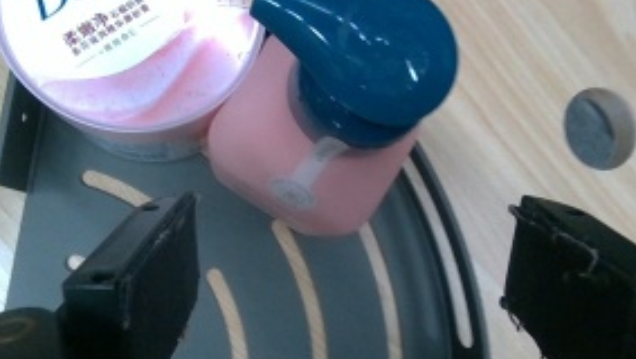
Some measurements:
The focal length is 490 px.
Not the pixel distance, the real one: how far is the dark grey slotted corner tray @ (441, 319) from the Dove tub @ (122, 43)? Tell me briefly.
About 19.9 cm apart.
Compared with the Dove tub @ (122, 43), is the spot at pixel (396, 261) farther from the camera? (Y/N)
Y
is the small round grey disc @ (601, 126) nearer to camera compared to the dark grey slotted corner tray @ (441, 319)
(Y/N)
N
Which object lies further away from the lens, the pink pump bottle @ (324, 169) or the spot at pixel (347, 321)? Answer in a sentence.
The spot at pixel (347, 321) sits farther back.
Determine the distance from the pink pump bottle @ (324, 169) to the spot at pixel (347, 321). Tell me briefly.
approx 12.5 cm
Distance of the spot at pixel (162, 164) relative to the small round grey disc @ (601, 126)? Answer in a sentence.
My estimate is 26.4 cm.
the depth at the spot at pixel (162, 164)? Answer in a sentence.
It's about 23.9 cm away.
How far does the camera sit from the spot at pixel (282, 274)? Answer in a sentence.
The depth is 24.4 cm.
